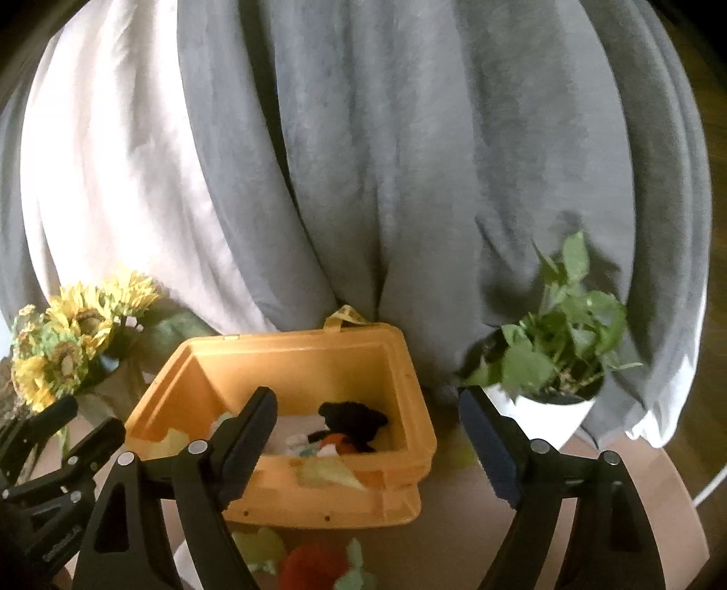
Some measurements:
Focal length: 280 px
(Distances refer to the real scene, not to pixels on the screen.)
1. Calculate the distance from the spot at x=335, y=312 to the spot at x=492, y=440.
about 0.254m
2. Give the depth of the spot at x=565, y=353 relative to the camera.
about 0.227m
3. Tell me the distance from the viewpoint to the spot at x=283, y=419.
about 0.366m
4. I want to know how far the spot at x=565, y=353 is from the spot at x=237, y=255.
about 0.432m
